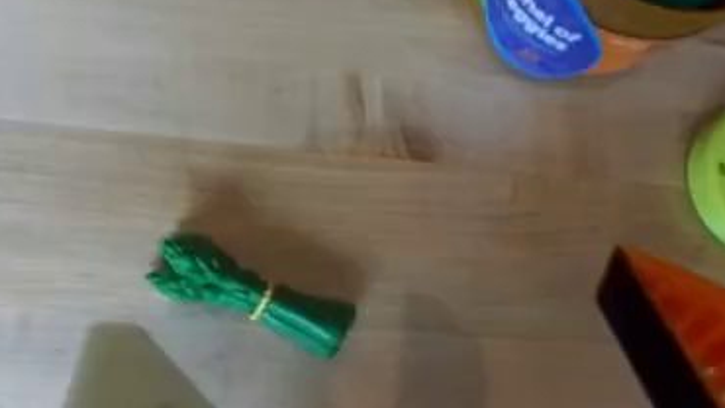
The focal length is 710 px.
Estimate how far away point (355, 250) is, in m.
0.368
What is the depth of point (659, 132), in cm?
41.0
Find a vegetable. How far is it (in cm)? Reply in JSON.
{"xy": [243, 297], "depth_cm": 32.9}
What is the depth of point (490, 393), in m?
0.367
